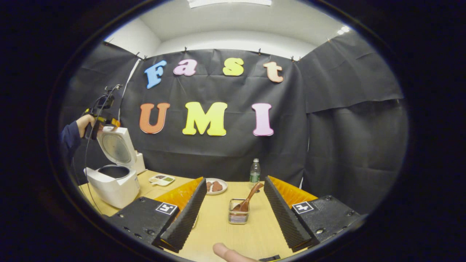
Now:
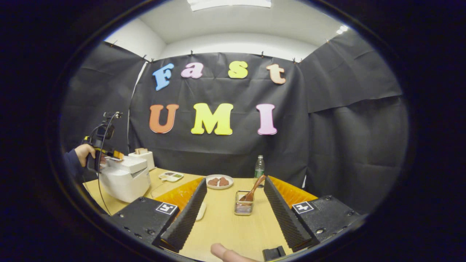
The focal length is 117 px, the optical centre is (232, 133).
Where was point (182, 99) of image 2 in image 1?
[173, 97]
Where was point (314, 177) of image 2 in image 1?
[311, 180]
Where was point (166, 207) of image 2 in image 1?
on the gripper
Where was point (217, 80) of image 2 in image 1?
[211, 78]
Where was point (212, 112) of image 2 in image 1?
[205, 112]
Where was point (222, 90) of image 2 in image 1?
[216, 88]
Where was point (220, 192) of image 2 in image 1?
[214, 198]
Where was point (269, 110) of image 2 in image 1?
[265, 110]
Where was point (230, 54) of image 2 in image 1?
[226, 51]
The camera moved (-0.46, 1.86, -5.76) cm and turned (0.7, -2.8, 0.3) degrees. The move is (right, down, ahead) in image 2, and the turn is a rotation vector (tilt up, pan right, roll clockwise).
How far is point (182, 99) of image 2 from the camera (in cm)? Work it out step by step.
Same point in image 1: (173, 97)
Lens distortion: too large to triangulate
Depth by eye ~ 95.2 cm
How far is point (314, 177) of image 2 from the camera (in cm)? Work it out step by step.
Same point in image 1: (311, 180)
Lens distortion: too large to triangulate
Depth by eye ~ 79.1 cm
